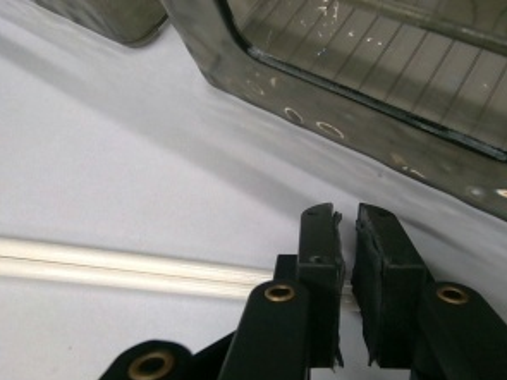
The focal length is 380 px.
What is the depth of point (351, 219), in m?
0.113
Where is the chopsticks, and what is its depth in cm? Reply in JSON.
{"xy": [73, 258], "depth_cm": 12.5}
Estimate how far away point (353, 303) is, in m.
0.093
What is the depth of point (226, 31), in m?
0.104
